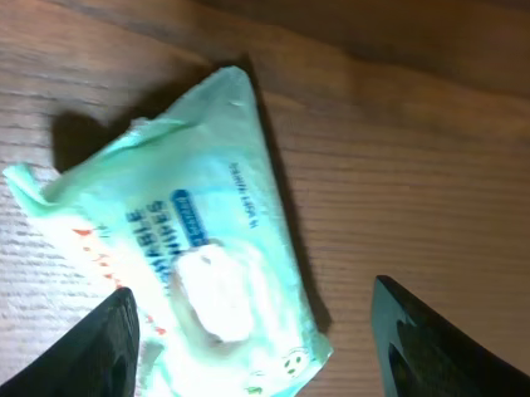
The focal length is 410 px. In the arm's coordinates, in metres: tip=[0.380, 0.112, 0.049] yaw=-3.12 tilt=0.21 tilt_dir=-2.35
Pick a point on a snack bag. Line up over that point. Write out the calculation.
Snack bag: pixel (161, 214)
Spot straight below the gripper: (233, 269)
Offset right in the image ≈ -0.020 m
Offset up in the image ≈ 0.018 m
Image right, in the arm's axes = (cos(yaw), sin(yaw)) = (cos(-3.12), sin(-3.12)) = (-1.000, -0.022)
Image up, in the arm's axes = (-sin(yaw), cos(yaw)) = (0.022, -1.000)
Move = offset right × image right + offset up × image up = -0.020 × (-1.000, -0.022) + 0.018 × (0.022, -1.000) = (0.020, -0.018) m
New position = tip + move = (0.380, 0.112) + (0.020, -0.018) = (0.400, 0.094) m
Distance to move = √(0.020² + (-0.018)²) = 0.027 m
Lined up to begin with (within 0.02 m)? 0.027 ≥ 0.02, so no
